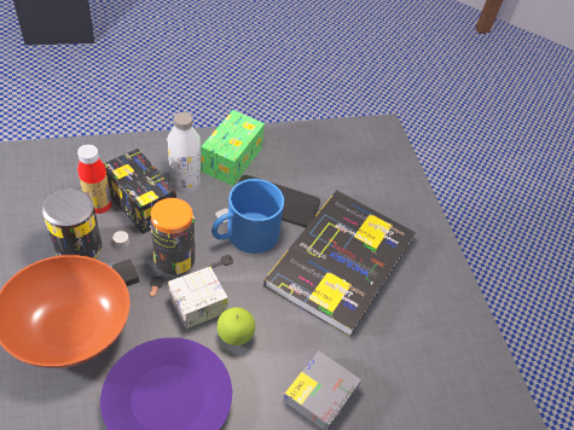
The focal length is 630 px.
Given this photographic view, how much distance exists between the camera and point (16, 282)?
962mm

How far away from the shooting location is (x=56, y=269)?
3.270ft

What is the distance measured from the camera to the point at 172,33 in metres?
2.658

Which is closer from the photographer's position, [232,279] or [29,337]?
[29,337]

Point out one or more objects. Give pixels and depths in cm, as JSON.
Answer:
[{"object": "book", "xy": [340, 262], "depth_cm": 108.2}, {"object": "bowl", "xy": [61, 312], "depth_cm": 98.9}, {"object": "block", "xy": [127, 272], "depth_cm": 103.3}, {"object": "plate", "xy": [166, 397], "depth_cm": 91.6}]

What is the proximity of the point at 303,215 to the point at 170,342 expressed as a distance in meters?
0.347

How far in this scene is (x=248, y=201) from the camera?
44.41 inches

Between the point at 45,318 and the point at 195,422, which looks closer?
the point at 195,422

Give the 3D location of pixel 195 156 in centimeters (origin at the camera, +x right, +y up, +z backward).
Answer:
(-15.8, 10.1, -111.3)

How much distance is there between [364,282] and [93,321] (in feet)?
1.445

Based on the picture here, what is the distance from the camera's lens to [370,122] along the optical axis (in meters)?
1.356

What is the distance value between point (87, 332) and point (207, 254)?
23.5 centimetres

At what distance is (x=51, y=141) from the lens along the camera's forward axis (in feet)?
3.995

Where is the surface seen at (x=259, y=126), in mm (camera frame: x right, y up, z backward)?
(-52, 167, -1211)

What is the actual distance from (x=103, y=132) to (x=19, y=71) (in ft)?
1.417

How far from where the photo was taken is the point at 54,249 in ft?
3.412

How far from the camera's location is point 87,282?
3.303 feet
